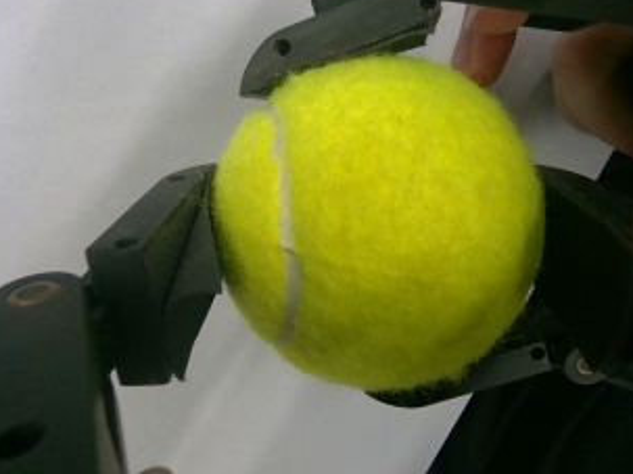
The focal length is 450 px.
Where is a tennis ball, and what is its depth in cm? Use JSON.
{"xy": [379, 201], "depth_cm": 7.5}
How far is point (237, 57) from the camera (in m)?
0.160
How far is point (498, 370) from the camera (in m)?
0.102
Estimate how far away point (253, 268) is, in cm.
8.4
